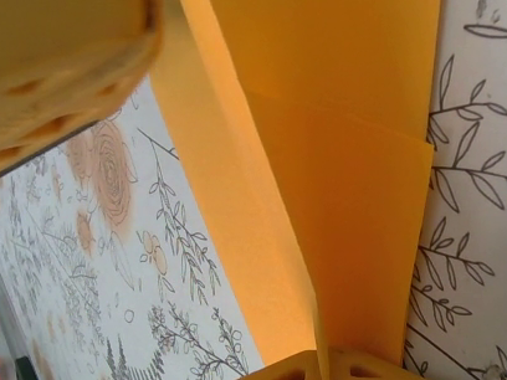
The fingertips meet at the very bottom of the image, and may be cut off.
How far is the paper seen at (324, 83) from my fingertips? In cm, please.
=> The paper seen at (324, 83) is located 5.5 centimetres from the end effector's fingertips.
